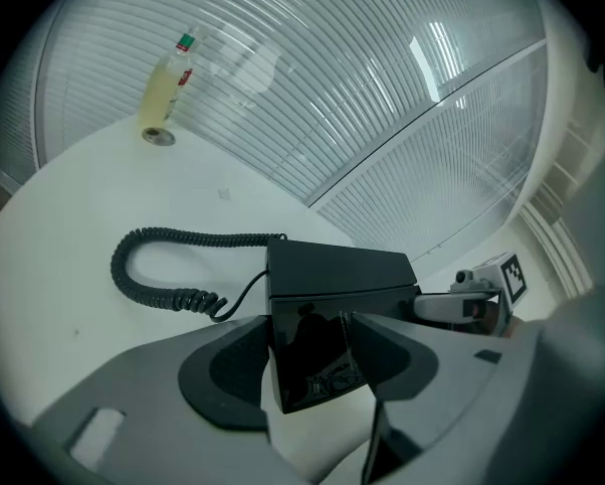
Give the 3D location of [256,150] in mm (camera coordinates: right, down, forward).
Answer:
(-123, -246, 362)

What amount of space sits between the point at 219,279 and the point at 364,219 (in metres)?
0.607

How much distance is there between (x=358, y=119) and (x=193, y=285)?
502 millimetres

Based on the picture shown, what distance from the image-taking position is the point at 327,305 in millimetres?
96

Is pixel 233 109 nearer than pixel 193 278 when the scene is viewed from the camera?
No

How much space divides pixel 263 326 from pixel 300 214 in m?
0.368

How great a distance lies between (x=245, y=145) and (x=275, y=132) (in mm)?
85

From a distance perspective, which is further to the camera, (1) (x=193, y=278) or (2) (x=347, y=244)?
(2) (x=347, y=244)

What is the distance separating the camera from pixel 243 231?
0.765 feet

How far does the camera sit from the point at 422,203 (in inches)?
23.72

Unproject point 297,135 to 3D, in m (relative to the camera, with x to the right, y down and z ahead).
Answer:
(-0.013, -0.282, 0.352)

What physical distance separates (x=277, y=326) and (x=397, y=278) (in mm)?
105

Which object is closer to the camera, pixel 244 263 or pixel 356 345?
pixel 356 345

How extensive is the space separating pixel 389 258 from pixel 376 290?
3.7cm

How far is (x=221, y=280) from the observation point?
0.548ft

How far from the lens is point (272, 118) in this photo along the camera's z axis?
307 mm

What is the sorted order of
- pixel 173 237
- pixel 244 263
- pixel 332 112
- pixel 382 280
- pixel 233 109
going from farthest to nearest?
pixel 332 112 > pixel 233 109 > pixel 244 263 > pixel 173 237 > pixel 382 280

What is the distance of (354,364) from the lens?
0.080m

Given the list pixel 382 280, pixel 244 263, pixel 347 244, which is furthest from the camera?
pixel 347 244

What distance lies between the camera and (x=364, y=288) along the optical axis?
10.5 centimetres

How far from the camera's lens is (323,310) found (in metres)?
0.094

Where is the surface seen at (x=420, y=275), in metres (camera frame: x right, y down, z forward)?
(1.076, 0.300, 1.156)

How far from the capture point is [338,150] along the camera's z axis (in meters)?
0.399
